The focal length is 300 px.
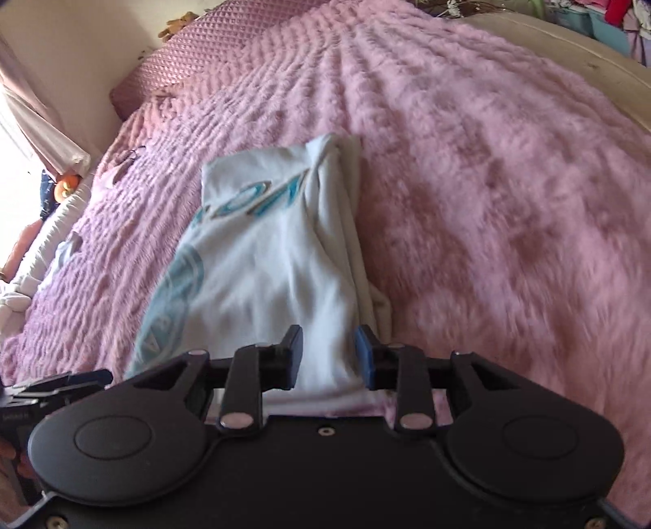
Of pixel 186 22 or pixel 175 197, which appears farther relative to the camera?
pixel 186 22

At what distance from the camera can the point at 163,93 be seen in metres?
1.553

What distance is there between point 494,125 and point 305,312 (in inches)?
9.24

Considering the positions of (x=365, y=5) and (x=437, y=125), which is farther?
(x=365, y=5)

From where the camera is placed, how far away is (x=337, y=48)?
0.779 m

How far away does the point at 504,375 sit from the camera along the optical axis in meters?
0.069

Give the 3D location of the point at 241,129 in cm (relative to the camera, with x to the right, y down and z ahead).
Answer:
(-17.8, -27.8, 57.3)

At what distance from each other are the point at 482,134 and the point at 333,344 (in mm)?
225

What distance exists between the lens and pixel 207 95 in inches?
51.55

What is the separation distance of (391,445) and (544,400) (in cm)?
4.0

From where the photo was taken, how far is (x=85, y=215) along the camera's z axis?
1.127 meters

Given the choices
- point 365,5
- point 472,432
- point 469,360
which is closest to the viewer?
point 472,432

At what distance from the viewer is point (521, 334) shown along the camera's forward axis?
0.440 feet

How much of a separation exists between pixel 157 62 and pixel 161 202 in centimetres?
180.1

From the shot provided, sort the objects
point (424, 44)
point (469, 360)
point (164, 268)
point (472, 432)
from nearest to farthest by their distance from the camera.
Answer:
point (472, 432) < point (469, 360) < point (164, 268) < point (424, 44)

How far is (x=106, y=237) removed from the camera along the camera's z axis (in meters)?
0.639

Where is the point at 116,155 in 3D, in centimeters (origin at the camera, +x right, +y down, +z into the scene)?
(-120.4, -61.0, 134.2)

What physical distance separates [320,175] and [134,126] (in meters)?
1.814

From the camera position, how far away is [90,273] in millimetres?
555

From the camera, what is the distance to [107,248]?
0.573m

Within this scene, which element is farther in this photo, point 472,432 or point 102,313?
point 102,313

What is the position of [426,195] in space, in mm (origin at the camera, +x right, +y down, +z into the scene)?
(80, -52, 226)

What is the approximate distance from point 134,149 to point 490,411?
1.867 metres
